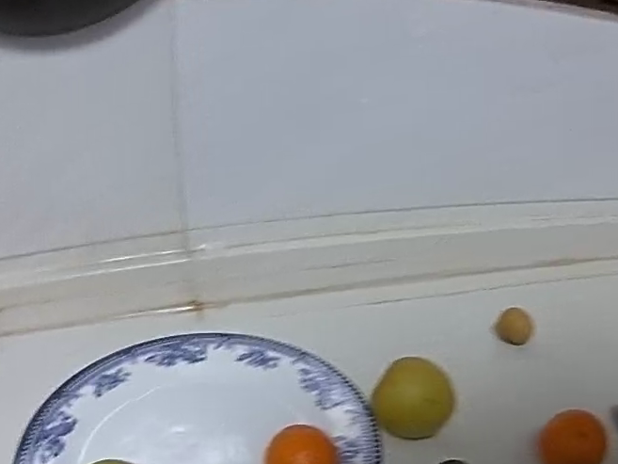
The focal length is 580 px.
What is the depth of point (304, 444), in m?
0.290
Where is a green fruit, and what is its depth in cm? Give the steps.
Pixel: (414, 393)
Endpoints: (391, 433), (437, 365)
Size in pixels = √((437 - 391)² + (433 - 365)²) = 82 px
Actual size ≈ 4.8 cm
Depth = focal length × actual size / size in pixels = 580 × 4.8 / 82 = 34.0 cm
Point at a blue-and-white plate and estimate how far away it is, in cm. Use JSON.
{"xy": [195, 407], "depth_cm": 35.0}
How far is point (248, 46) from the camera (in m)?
0.374
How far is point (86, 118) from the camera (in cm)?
35.9
